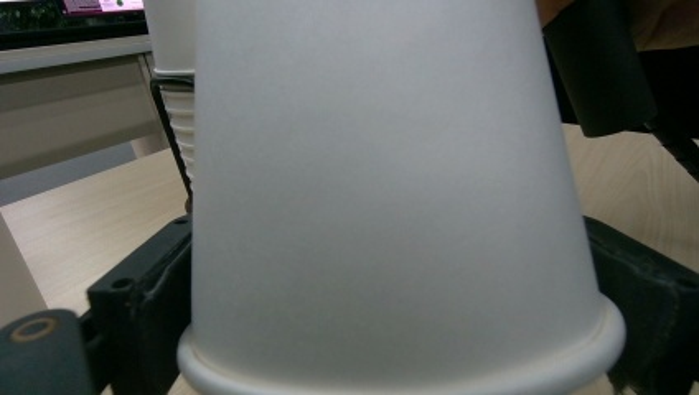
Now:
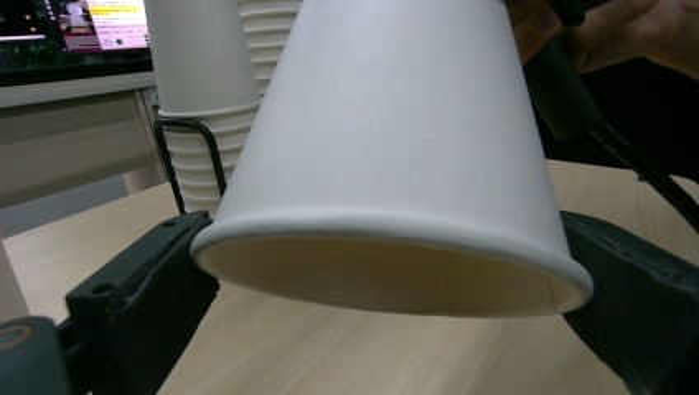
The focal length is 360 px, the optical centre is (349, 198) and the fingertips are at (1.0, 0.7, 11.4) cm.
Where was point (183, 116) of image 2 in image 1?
[180, 73]
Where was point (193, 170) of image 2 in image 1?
[193, 131]
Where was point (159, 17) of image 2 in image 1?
out of view
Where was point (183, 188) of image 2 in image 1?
[184, 151]
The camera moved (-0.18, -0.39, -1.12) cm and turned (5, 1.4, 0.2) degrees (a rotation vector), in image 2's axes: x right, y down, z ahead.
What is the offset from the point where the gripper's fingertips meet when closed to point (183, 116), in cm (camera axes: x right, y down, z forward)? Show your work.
In image 1: (180, 73)
Lens distortion: small
Without the rotation = (180, 73) rotated by (-5, -1.4, -0.2) degrees = (173, 107)
Disparity in x = 173 − 183 = -10 px
Pixels from centre = 173 − 349 = -176 px
Depth = (focal length × move right − pixels from centre × move ahead) ÷ disparity = (360 × (-0.18) − (-176) × (-1.12)) ÷ (-10) = (-64.8 − 197.12) ÷ (-10) = -261.92 ÷ (-10) = 26.2 cm
Right of the camera ≈ -12.2 cm
Down from the camera ≈ -6.1 cm
From the fingertips = (right, down, depth) − fingertips = (-12.2, -6.1, 26.2) − (1.0, 0.7, 11.4) = (-13.2, -6.8, 14.8) cm
Between the fingers? no
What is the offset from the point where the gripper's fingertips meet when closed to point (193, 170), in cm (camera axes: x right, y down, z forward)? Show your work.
In image 1: (193, 131)
Lens distortion: small
Without the rotation = (193, 131) rotated by (-5, -1.4, -0.2) degrees = (184, 163)
Disparity in x = 184 − 193 = -9 px, too small to triangulate
Depth by eye ≈ 28.3 cm
Right of the camera = (x − centre x) × depth ÷ focal length = (193 − 349) × 28.3 ÷ 360 = -12.3 cm
Down from the camera = (y − centre y) × depth ÷ focal length = (170 − 198) × 28.3 ÷ 360 = -2.2 cm
From the fingertips = (right, down, depth) − fingertips = (-12.3, -2.2, 28.3) − (1.0, 0.7, 11.4) = (-13.3, -2.9, 16.9) cm
Between the fingers? no
